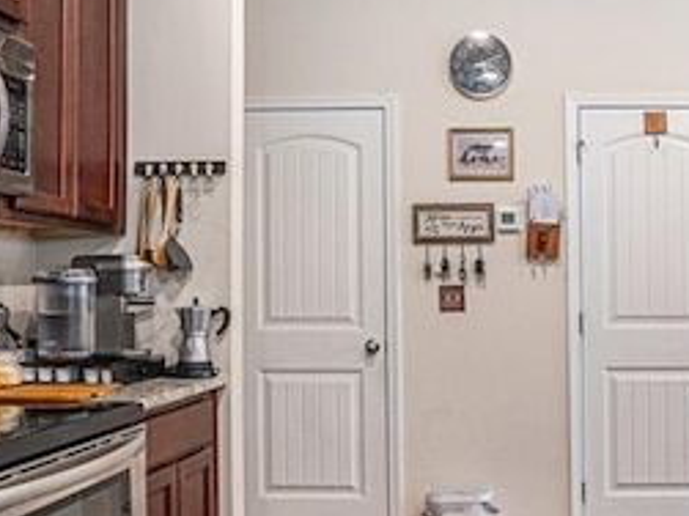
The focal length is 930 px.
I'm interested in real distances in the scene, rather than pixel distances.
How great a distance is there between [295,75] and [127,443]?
2.43 metres

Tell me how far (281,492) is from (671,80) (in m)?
2.58

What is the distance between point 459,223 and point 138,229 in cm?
146

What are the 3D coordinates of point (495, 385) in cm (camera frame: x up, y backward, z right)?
(-58, -415, 69)

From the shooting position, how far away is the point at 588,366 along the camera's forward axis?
13.4 feet

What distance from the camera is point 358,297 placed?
14.0 feet

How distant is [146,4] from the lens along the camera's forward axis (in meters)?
3.36

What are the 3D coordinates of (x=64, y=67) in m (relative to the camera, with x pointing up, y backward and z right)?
(0.56, -2.99, -0.79)

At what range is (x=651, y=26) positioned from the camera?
409 centimetres

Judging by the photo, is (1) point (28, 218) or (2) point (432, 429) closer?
(1) point (28, 218)

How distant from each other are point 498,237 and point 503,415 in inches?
32.0

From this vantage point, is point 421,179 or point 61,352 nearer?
point 61,352

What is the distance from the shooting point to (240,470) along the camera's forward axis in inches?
128

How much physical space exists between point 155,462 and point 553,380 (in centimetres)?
205

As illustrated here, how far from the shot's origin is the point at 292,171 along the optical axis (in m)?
4.37

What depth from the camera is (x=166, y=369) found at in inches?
125

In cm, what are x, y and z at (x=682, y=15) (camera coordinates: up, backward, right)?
(113, -407, 154)

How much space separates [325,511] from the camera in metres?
4.26

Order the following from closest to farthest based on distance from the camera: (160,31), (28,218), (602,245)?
(28,218) → (160,31) → (602,245)

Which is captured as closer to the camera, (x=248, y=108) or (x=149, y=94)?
(x=149, y=94)

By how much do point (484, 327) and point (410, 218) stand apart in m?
0.60

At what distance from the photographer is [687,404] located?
13.1 ft

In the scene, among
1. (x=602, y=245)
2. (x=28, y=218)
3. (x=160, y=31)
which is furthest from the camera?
(x=602, y=245)
